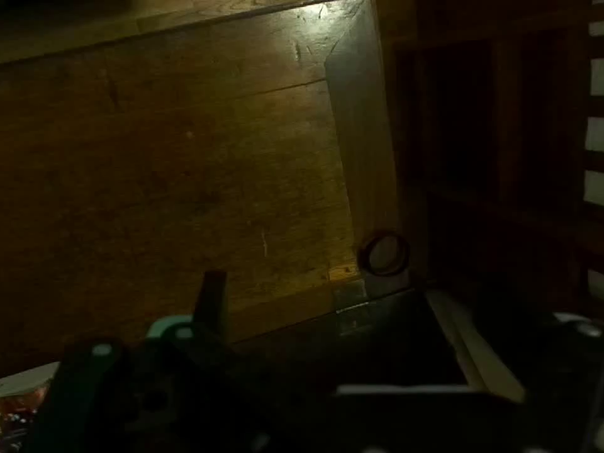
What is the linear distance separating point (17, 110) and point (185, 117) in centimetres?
14.8

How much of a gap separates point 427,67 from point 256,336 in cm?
34.5

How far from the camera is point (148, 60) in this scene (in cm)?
41.5

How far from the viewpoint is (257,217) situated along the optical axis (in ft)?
1.595

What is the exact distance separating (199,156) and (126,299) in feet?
0.546

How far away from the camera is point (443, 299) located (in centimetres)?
55.0

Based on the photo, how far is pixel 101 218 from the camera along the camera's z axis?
1.454 feet

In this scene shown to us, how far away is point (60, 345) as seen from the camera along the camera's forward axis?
465 mm

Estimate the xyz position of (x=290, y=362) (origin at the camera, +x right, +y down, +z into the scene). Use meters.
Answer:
(-0.014, 0.159, 0.540)

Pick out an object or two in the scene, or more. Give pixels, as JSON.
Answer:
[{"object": "dark ring", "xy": [383, 253]}, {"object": "thin pale strip", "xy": [403, 389]}]

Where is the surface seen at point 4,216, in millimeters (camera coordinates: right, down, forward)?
(-282, -9, 419)

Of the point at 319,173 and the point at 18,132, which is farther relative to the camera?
the point at 319,173

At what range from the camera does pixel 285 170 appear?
1.581 ft

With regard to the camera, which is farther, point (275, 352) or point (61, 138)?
point (275, 352)

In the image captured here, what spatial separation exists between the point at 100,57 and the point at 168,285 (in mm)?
230

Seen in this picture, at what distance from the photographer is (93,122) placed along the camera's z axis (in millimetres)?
417

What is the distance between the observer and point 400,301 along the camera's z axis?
0.558 metres
